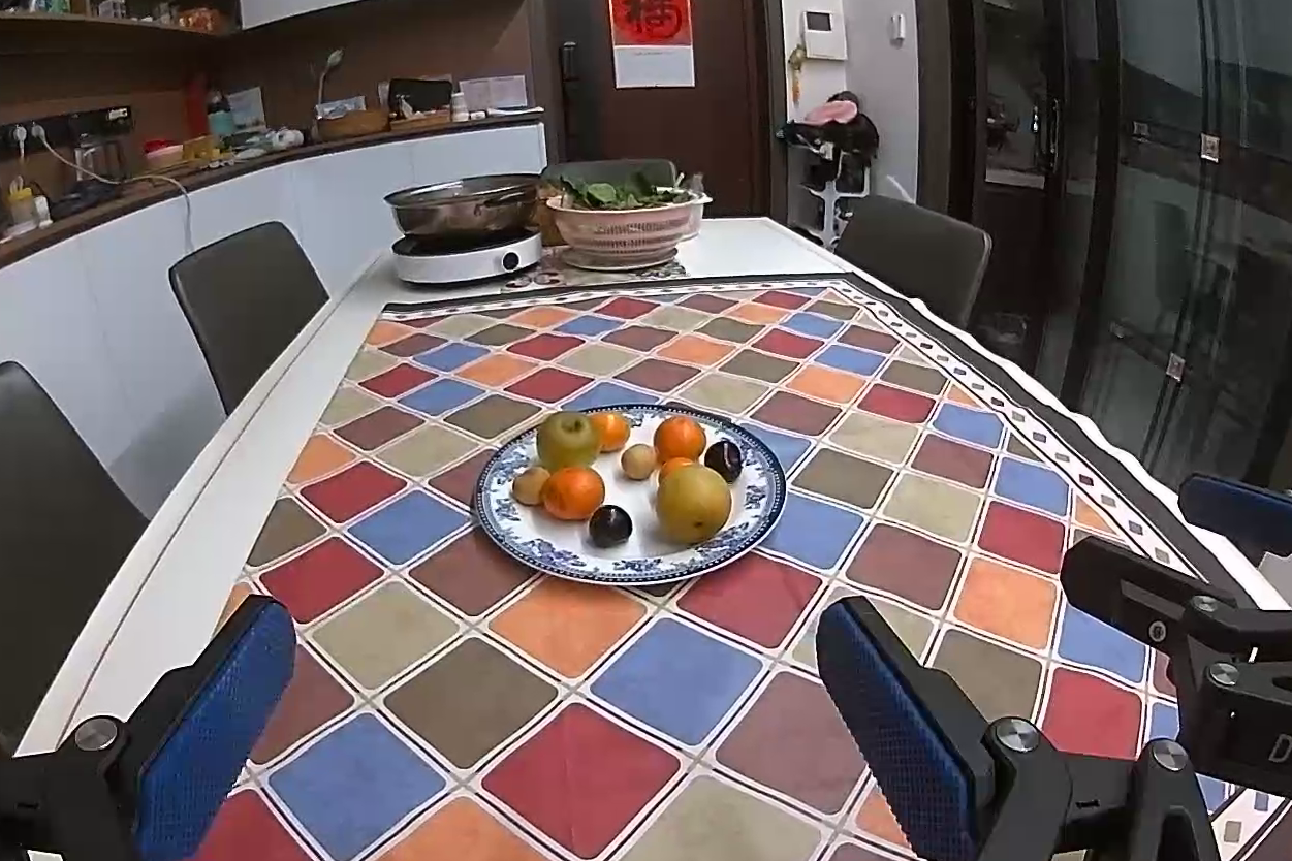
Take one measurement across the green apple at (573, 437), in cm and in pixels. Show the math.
Physical size: about 4.6 cm
Opposite edges: (535, 445), (598, 433)
Size in the image = sqrt((598 - 535)^2 + (445 - 433)^2) = 64 px
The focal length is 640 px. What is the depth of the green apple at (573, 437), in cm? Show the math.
Distance = focal length * physical size / size in the image = 640 * 4.6 / 64 = 46.0 cm
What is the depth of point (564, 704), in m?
0.295
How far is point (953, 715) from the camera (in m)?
0.067
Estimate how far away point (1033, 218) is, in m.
1.764
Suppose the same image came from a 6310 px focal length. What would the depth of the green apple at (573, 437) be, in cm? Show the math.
Distance = focal length * physical size / size in the image = 6310 * 4.6 / 64 = 453.5 cm
